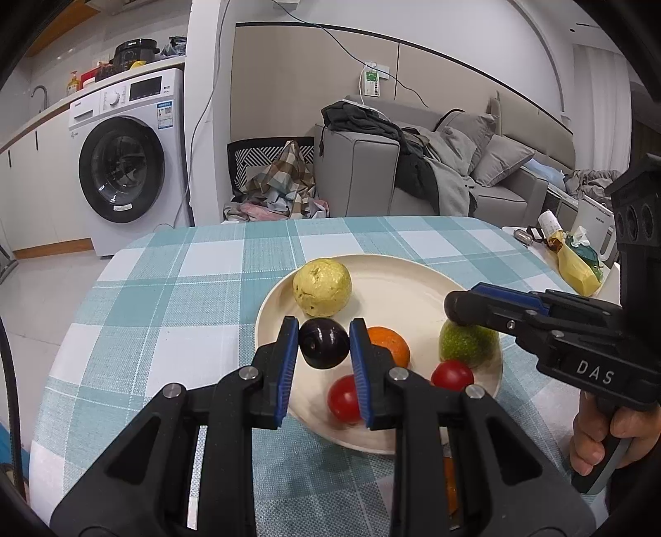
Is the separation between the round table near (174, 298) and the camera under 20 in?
yes
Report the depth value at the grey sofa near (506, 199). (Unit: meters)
1.08 m
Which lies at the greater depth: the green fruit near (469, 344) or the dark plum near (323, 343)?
the green fruit
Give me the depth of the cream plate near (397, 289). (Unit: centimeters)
25 cm
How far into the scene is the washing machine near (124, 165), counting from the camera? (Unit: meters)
0.84 m
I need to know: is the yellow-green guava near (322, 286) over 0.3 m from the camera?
no
